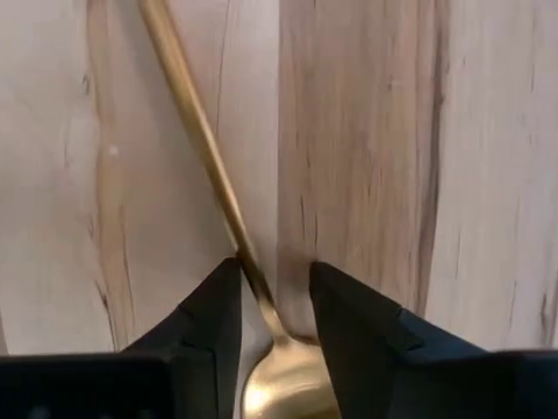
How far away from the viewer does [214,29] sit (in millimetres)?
87

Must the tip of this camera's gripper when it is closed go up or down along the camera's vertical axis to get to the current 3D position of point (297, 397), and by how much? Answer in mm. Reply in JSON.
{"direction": "down", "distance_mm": 37}

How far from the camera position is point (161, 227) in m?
0.099

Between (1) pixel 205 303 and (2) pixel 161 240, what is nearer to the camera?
(1) pixel 205 303

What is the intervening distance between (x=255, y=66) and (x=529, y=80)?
6.5cm

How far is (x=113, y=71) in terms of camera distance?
0.089 metres

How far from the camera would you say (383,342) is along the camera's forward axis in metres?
0.065

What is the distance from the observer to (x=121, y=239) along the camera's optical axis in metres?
0.098

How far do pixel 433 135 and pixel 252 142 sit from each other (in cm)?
4.4

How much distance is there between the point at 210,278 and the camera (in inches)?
3.44

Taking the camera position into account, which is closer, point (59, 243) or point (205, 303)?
point (205, 303)

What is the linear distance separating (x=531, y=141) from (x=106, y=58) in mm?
106

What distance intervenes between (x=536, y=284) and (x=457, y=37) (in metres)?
0.068

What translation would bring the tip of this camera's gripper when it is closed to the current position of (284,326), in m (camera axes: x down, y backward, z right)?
(0.015, 0.004, -0.001)

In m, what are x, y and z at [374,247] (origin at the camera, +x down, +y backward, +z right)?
(0.010, -0.102, 0.025)

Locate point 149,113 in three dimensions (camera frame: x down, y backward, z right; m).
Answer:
(-0.024, -0.091, -0.032)

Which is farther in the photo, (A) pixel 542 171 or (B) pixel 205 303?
(A) pixel 542 171

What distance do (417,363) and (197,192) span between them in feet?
0.209

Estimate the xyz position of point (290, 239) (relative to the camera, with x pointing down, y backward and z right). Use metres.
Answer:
(0.008, -0.101, 0.003)

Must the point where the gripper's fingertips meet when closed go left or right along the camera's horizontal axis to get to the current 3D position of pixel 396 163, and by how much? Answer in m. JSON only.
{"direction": "right", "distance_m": 0.027}

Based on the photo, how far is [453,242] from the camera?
0.102 m

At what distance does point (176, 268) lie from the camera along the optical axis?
0.101 metres

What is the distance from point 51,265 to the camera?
98mm

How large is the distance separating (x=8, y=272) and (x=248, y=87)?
83mm

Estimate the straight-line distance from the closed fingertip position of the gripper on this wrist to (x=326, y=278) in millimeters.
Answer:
19
